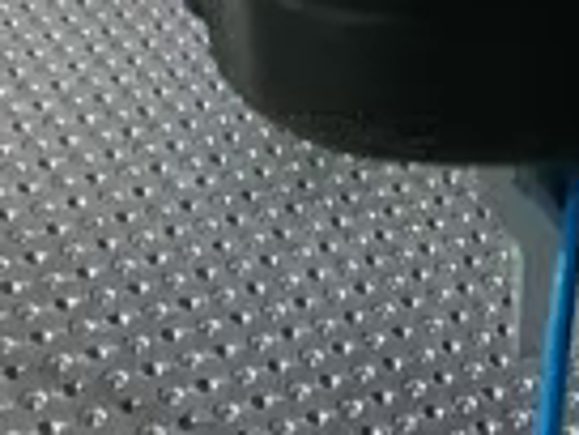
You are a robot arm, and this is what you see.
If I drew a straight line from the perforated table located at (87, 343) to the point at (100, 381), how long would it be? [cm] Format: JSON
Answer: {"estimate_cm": 1.9}
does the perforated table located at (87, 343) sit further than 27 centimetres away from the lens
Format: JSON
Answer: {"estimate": true}
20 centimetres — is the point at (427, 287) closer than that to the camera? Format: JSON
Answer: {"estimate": false}
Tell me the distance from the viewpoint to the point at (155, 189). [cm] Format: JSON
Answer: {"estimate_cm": 55.6}
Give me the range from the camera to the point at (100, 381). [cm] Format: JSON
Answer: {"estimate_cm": 45.8}
